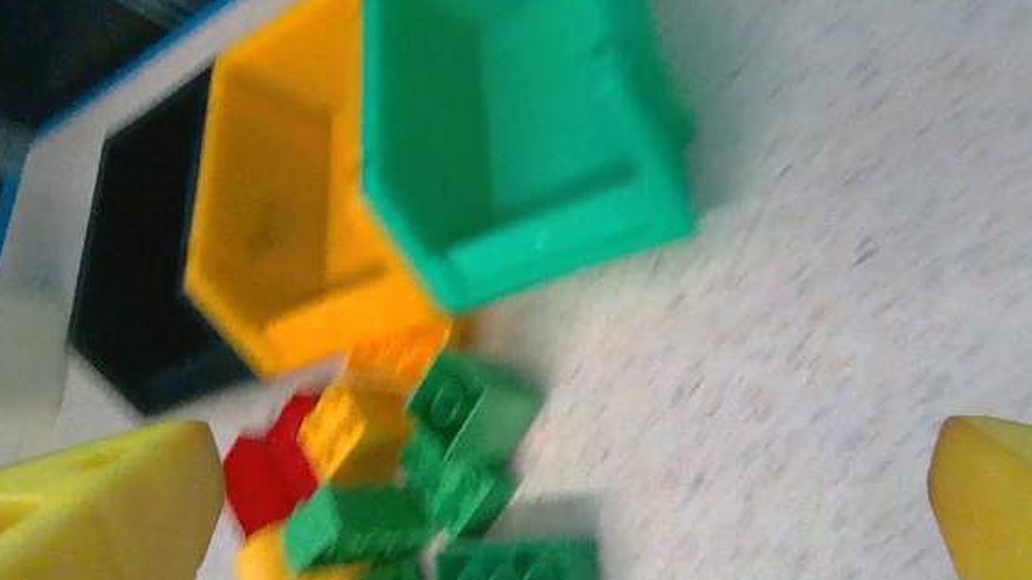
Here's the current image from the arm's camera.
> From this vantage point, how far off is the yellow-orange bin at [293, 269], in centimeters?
39 cm
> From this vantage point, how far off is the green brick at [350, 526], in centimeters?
27 cm
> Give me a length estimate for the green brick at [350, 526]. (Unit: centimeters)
6 cm
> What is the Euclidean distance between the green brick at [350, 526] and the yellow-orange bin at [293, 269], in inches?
6 in
